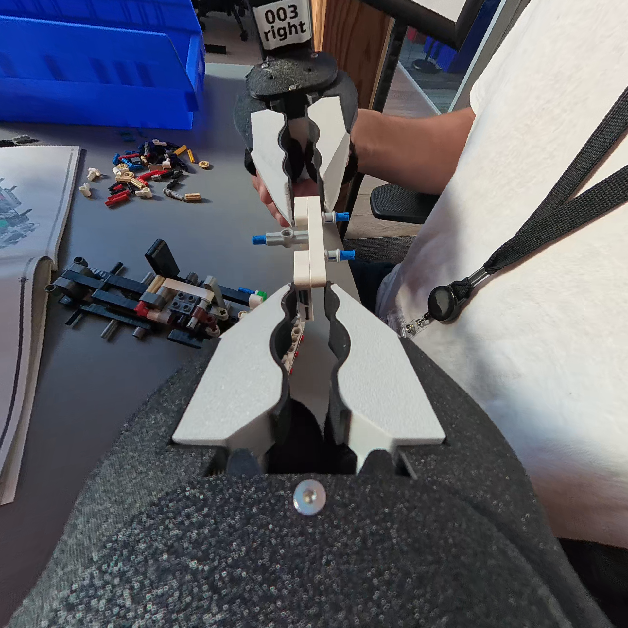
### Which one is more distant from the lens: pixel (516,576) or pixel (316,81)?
pixel (316,81)

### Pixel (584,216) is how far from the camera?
151 millimetres

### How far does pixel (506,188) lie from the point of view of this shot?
205 millimetres

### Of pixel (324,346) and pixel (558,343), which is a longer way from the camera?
pixel (324,346)

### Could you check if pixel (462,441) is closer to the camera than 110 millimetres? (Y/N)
Y

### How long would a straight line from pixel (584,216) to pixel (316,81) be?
199 millimetres

